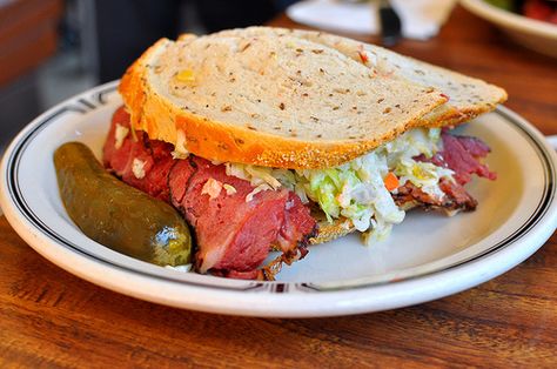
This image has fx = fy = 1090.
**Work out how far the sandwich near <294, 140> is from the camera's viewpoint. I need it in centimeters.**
around 42.0 centimeters

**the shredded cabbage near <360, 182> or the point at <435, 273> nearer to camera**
the point at <435, 273>

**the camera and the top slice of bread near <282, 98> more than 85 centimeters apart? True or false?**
false

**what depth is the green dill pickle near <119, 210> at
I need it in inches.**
around 16.4 inches

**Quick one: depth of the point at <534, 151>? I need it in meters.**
around 0.489 meters

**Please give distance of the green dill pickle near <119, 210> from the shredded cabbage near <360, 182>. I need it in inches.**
around 4.0 inches

